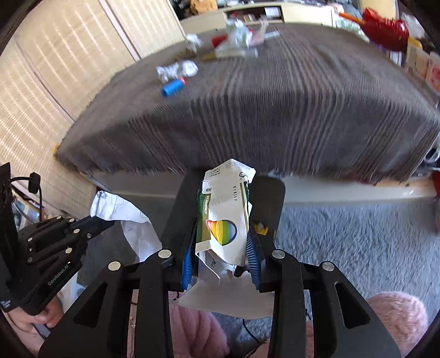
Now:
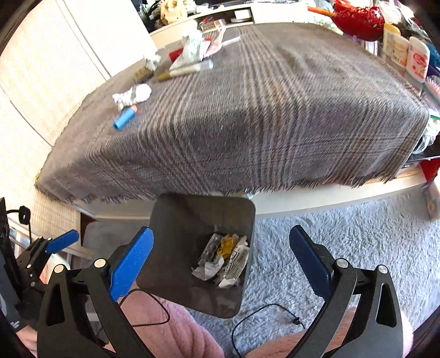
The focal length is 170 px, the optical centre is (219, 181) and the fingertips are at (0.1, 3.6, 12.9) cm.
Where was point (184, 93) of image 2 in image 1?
[234, 72]
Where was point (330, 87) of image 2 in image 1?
[360, 85]
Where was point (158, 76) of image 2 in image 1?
[203, 56]
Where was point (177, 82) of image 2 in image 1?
[223, 63]
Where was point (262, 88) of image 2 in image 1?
[305, 77]
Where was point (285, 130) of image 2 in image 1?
[323, 114]
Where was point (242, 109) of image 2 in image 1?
[291, 90]
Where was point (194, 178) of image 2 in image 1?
[232, 152]
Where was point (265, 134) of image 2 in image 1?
[307, 114]
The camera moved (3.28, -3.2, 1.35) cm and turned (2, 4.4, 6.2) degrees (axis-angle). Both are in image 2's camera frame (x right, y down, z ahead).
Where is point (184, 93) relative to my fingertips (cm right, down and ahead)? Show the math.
In image 1: (234, 72)
Lens distortion: too large to triangulate
Depth by eye ≈ 18.6 cm
Right of the camera ≈ -4.3 cm
Down from the camera ≈ -10.8 cm
Offset = (right, down, depth) - fingertips = (-4.3, -10.8, 18.6) - (0.1, 3.6, 12.9) = (-4.4, -14.4, 5.7) cm
If I closed now, would that point be between the fingertips? no
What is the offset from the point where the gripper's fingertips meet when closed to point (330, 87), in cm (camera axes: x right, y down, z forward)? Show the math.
In image 1: (360, 85)
Lens distortion: too large to triangulate
Depth by eye ≈ 12.9 cm
Right of the camera ≈ 11.6 cm
Down from the camera ≈ -9.8 cm
Offset = (right, down, depth) - fingertips = (11.6, -9.8, 12.9) - (0.1, 3.6, 12.9) = (11.5, -13.4, 0.0) cm
If I closed now, would that point be between the fingertips? no
